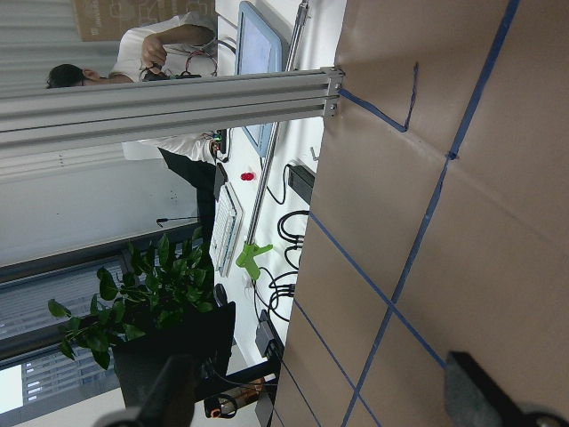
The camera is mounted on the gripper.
Seen from the camera, of pixel <519, 315> and pixel <269, 412> the further one is pixel <269, 412>.
In camera coordinates, pixel <431, 32> has a depth of 445 millimeters.
The camera sees pixel <502, 288> at a depth of 435 millimeters.
Pixel <535, 148> appears at a camera distance of 373 millimeters.
